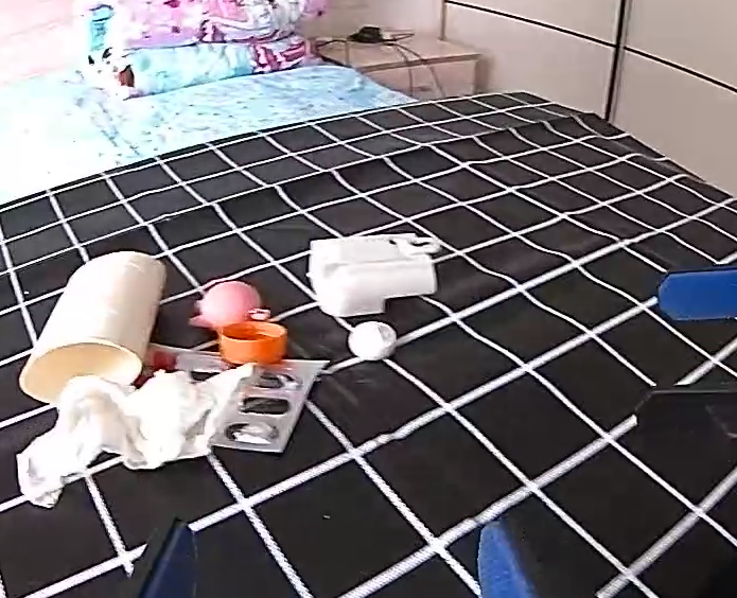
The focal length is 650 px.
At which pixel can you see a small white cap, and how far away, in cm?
[371,343], 29.9 cm

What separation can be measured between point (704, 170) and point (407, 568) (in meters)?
1.902

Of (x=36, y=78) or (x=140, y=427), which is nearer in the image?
(x=140, y=427)

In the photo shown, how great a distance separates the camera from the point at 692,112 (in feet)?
5.648

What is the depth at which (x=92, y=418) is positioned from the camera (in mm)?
226

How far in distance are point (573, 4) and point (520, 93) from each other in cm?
153.9

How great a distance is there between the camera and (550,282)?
0.359 metres

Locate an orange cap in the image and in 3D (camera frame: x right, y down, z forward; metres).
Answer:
(251, 343), at (-0.050, 0.019, 0.279)

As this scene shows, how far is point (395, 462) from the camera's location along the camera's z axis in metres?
0.244

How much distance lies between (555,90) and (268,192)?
194.0 cm

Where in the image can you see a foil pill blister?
[263, 407]

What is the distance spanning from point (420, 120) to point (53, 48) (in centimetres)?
161.4

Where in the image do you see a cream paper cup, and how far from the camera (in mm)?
[100, 335], 253 mm

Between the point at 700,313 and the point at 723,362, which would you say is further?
the point at 723,362

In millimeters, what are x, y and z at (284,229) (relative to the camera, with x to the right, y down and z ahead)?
(-53, -45, 413)

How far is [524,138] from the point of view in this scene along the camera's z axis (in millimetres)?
566

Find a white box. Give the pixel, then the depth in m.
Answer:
[368,273], 0.329 m

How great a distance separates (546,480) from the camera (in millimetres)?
238

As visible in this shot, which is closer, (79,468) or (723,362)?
(79,468)

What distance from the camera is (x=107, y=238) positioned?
0.408 m

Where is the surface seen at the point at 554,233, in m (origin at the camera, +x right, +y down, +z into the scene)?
(0.120, -0.044, 0.410)

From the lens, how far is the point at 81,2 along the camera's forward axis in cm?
156.5
